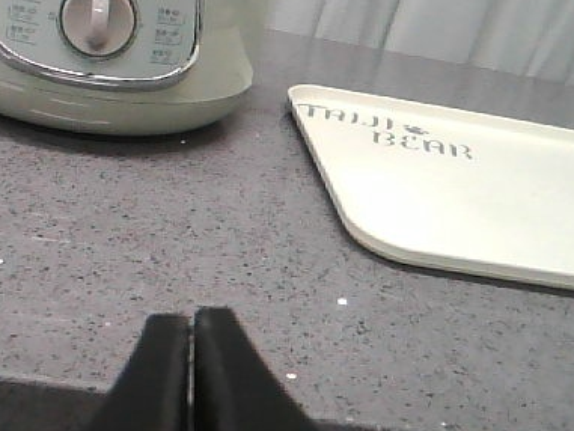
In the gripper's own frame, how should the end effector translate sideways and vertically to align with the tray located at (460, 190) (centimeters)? right by 19 centimeters and down by 12 centimeters
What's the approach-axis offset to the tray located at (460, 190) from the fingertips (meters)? 0.36 meters
